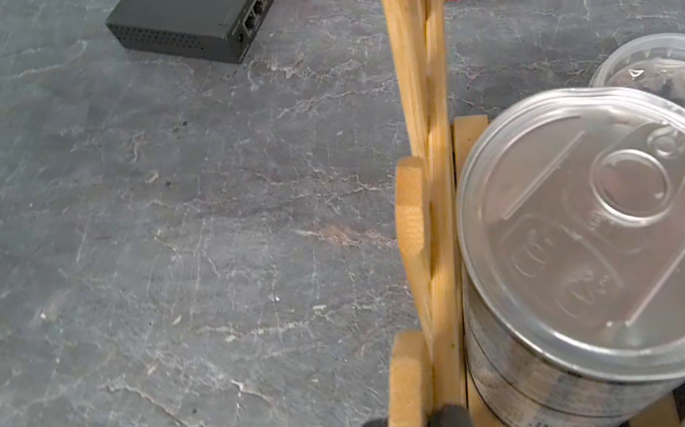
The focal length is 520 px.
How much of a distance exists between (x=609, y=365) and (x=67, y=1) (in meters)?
0.490

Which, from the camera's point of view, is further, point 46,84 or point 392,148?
point 46,84

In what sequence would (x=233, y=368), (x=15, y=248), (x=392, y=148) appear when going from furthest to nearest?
(x=15, y=248), (x=392, y=148), (x=233, y=368)

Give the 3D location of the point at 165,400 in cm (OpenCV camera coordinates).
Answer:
(-8.6, 8.6, 28.3)

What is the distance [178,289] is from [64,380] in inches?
2.68

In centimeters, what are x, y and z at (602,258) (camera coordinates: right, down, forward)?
(6.7, 1.0, 12.6)

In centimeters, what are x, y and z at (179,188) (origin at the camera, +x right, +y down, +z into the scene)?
(-9.9, -1.7, 34.1)

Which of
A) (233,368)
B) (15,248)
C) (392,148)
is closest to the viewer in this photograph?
(233,368)

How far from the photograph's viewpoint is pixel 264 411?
0.268m

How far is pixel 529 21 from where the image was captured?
33.6 cm

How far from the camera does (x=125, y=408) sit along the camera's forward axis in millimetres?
287

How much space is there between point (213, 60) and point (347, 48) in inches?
3.87

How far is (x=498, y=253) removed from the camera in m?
0.133

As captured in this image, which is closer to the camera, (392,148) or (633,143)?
(633,143)

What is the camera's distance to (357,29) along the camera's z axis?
0.367m

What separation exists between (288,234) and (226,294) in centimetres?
4.4

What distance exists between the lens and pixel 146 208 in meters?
0.340

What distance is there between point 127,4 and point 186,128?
110mm

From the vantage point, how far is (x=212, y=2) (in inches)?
14.79

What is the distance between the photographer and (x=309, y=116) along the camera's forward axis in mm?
343

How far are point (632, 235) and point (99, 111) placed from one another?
365 mm

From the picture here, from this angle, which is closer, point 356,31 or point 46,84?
point 356,31

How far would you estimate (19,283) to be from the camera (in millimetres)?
337
